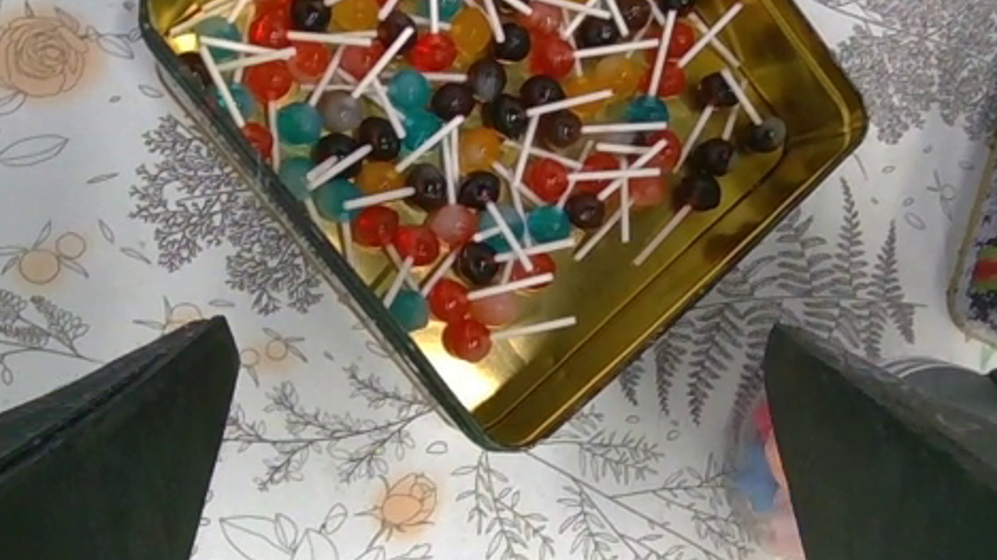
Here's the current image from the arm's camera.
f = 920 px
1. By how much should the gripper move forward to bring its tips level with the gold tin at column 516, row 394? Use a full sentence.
Looking down the gripper's axis, the fingertips are behind the gold tin at column 516, row 394 by 7.7 cm.
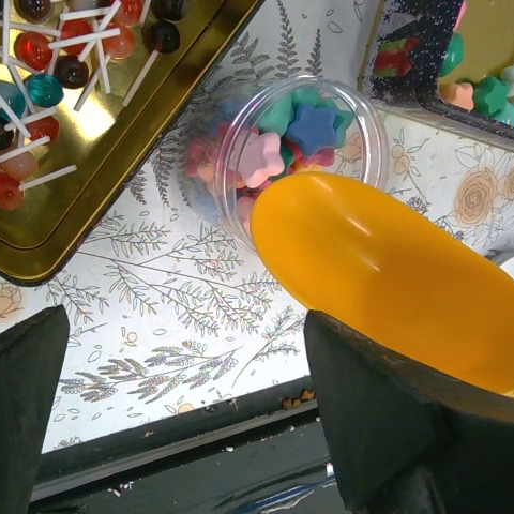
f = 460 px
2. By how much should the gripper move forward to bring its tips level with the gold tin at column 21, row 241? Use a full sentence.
Looking down the gripper's axis, the fingertips are behind the gold tin at column 21, row 241 by 6.8 cm.
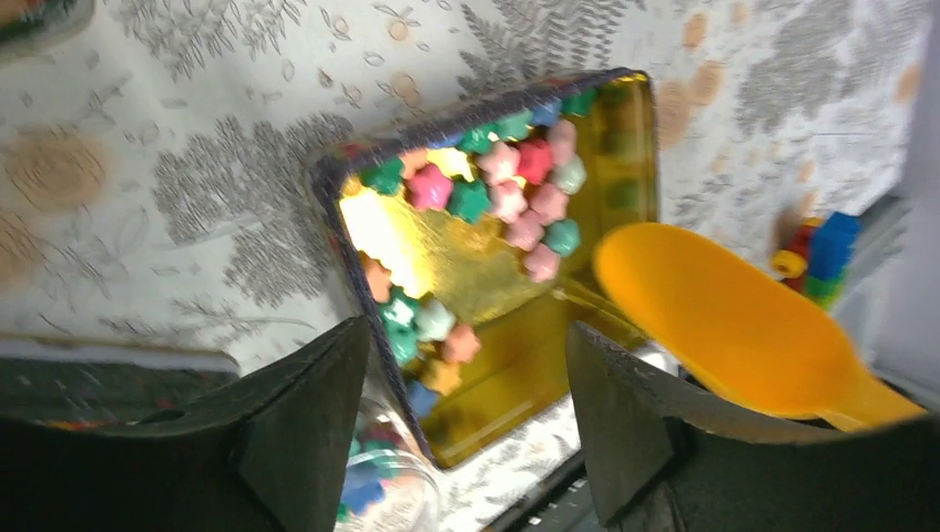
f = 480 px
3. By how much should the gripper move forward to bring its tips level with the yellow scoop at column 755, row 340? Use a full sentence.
Looking down the gripper's axis, the fingertips are behind the yellow scoop at column 755, row 340 by 3.3 cm.
